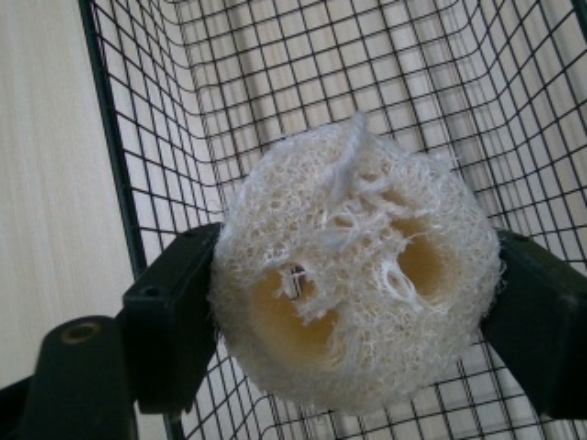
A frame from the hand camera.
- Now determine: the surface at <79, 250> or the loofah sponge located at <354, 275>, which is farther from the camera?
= surface at <79, 250>
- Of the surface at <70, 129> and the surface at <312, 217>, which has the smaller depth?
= surface at <312, 217>
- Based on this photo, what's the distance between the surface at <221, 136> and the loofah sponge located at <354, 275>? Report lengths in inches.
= 6.1
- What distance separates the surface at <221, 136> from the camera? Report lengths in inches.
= 8.1
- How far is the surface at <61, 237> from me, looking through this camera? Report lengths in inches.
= 8.5
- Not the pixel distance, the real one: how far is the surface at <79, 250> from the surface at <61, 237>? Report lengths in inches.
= 0.5
